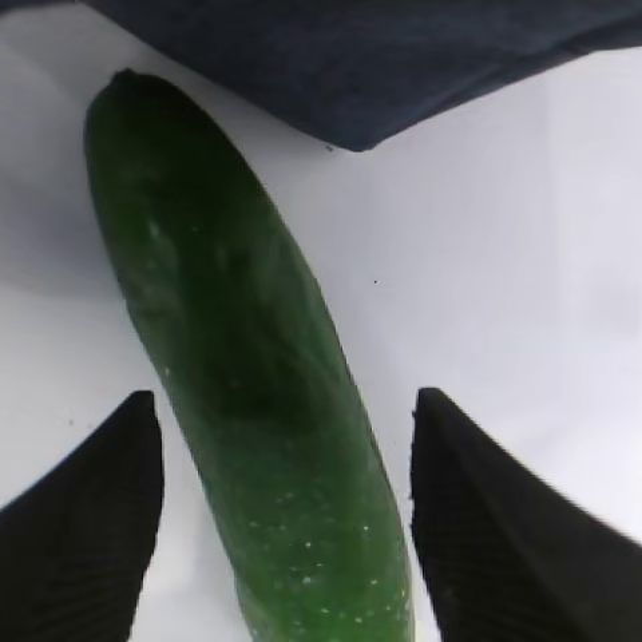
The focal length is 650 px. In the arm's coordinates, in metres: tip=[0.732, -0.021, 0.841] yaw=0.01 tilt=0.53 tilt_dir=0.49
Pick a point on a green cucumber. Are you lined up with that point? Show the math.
Green cucumber: pixel (228, 310)
Going straight down, the gripper lands at: (256, 413)
Gap right in the picture ≈ -0.004 m
Gap up in the picture ≈ 0.020 m
Picture right, in the arm's axes = (cos(yaw), sin(yaw)) = (cos(0.01), sin(0.01)) = (1.000, 0.010)
Picture up, in the arm's axes = (-sin(yaw), cos(yaw)) = (-0.010, 1.000)
Move = gap right × picture right + gap up × picture up = -0.004 × (1.000, 0.010) + 0.020 × (-0.010, 1.000) = (-0.004, 0.020) m
Goal = tip + move = (0.732, -0.021) + (-0.004, 0.020) = (0.728, -0.001) m
Distance to move = √((-0.004)² + 0.020²) = 0.02040 m
Lined up (within 0.02 m)? 0.02040 ≥ 0.02, so no
